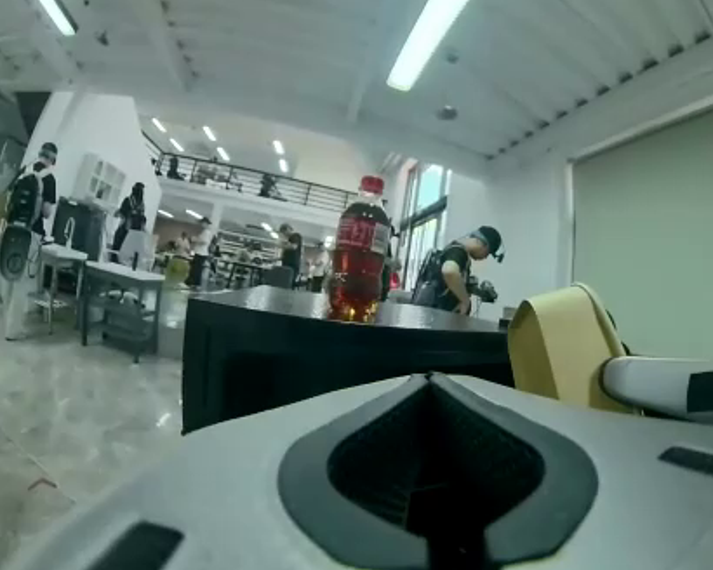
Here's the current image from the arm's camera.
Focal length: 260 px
Need to know the nearer one: the red bottle at <360, 251> or the spot at <258, 96>. Use a full sentence.
Of the two, the red bottle at <360, 251> and the spot at <258, 96>, the one nearest the camera is the red bottle at <360, 251>.
What's the straight distance from the red bottle at <360, 251> over to the spot at <484, 61>? Roughly is fine. Use a full sentence.
The real-world distance between the red bottle at <360, 251> and the spot at <484, 61> is approximately 212 centimeters.
Give the depth of the spot at <541, 117> relative to the camera. Roughly is fine. Use a full sentence.
Measured from the camera, the spot at <541, 117> is 173 centimeters away.
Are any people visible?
Yes, several people are in the room.
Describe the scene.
A plastic bottle of dark liquid with a red cap stands on a black surface in a large, bright indoor space. Several people stand or work in the background, with tables and a railed upper level behind them. Part of a pale robot or device fills the foreground, with a yellowish piece on the right.
